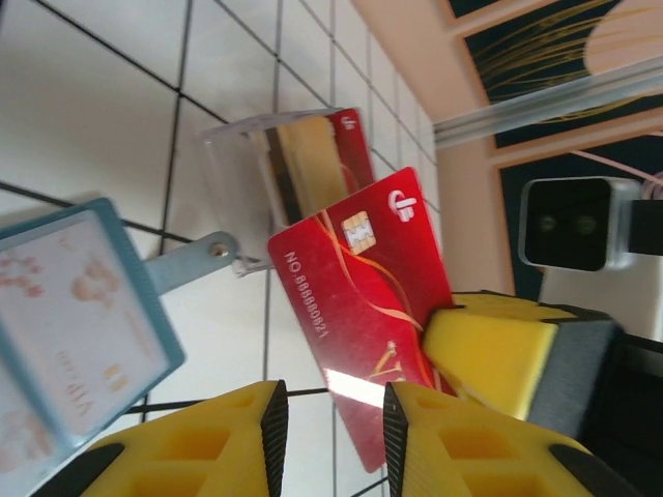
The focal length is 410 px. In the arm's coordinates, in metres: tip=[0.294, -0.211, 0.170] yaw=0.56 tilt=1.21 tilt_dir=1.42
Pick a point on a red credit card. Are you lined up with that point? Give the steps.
Red credit card: pixel (359, 268)
Going straight down, the gripper lands at: (18, 393)
Gap right in the image ≈ 0.018 m
Gap up in the image ≈ 0.037 m
Image right, in the arm's axes = (cos(yaw), sin(yaw)) = (cos(0.56), sin(0.56)) = (0.847, 0.531)
Image up, in the arm's axes = (-sin(yaw), cos(yaw)) = (-0.531, 0.847)
Move = gap right * image right + gap up * image up = 0.018 * (0.847, 0.531) + 0.037 * (-0.531, 0.847) = (-0.004, 0.041) m
New position = tip + move = (0.294, -0.211) + (-0.004, 0.041) = (0.290, -0.170) m
Length of the move = sqrt((-0.004)^2 + 0.041^2) = 0.041 m
Lined up (within 0.02 m)? 0.041 >= 0.02, so no
